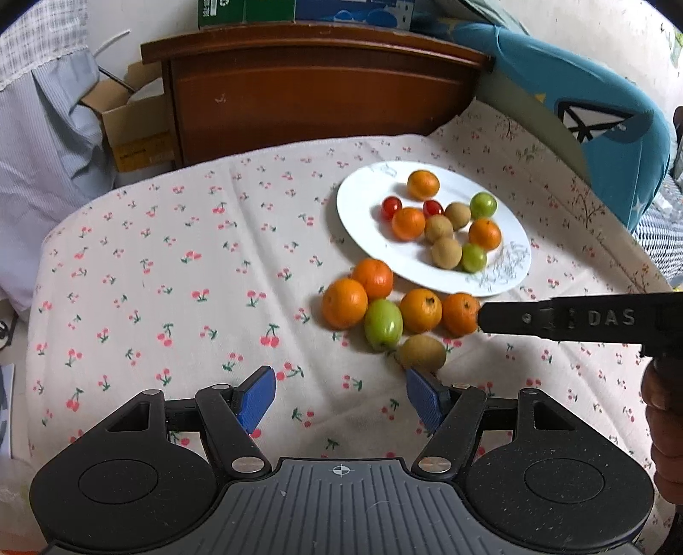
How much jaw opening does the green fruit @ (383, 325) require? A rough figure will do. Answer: 3cm.
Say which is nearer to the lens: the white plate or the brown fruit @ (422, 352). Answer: The brown fruit.
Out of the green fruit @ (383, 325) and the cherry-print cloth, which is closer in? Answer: The green fruit.
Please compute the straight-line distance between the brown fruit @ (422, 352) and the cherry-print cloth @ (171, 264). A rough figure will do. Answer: 21cm.
